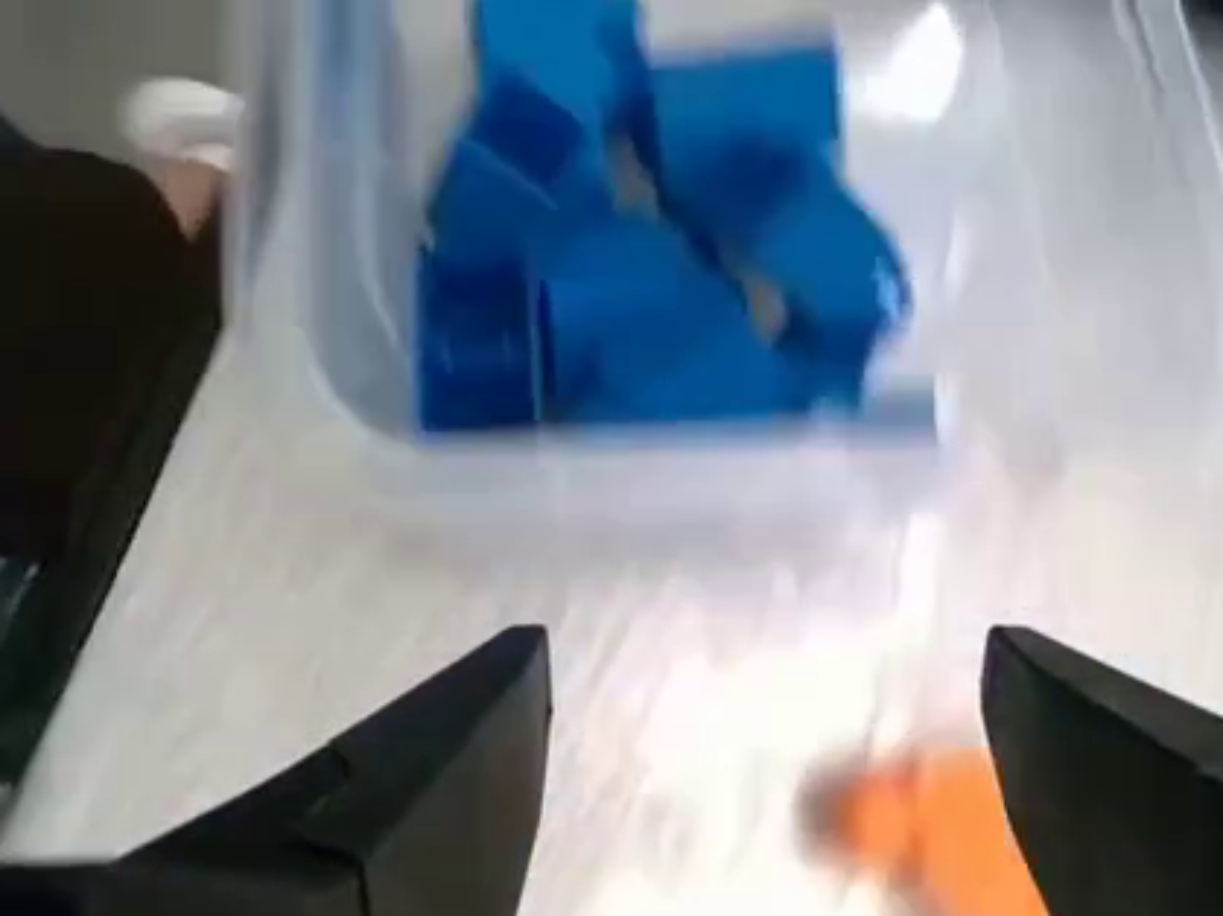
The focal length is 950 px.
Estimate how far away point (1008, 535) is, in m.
0.331
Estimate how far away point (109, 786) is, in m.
0.260
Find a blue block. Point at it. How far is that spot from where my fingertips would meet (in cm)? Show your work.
Where the fingertips would meet: at (769, 684), depth ≈ 10.9 cm
Blue block: at (731, 103), depth ≈ 29.4 cm
Forward = object depth - fingertip depth = 29.4 - 10.9 = 18.5 cm
Right of the fingertips ≈ 0.6 cm
Down from the fingertips ≈ -14.9 cm
Total distance = √(forward² + right² + down²) = √(18.5² + 0.6² + (-14.9)²) = 23.8 cm
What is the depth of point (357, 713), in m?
0.278
